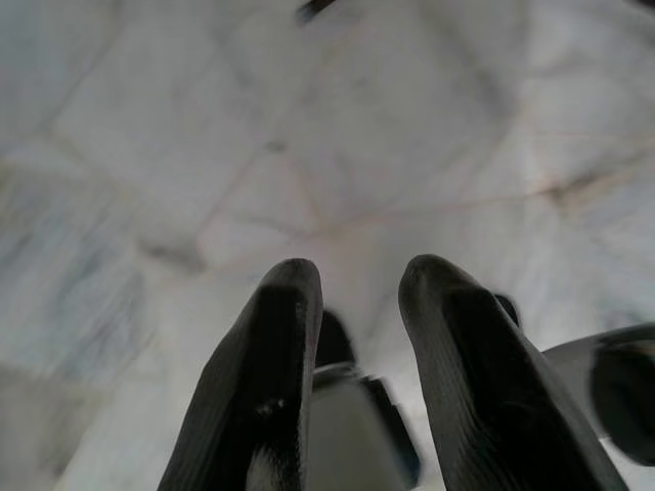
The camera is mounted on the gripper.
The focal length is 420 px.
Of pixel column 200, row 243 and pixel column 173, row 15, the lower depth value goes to pixel column 200, row 243.
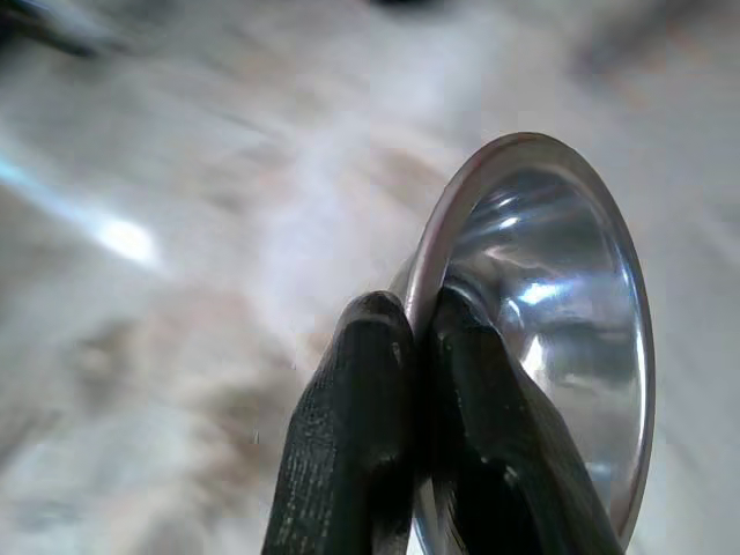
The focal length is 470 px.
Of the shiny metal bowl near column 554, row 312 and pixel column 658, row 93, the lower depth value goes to the shiny metal bowl near column 554, row 312.
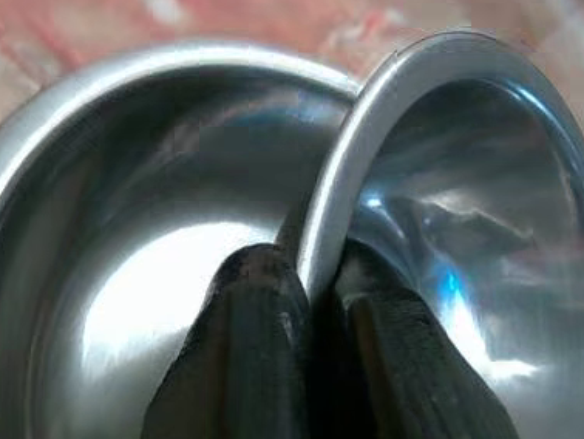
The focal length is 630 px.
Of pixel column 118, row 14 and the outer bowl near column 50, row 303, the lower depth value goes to the outer bowl near column 50, row 303.
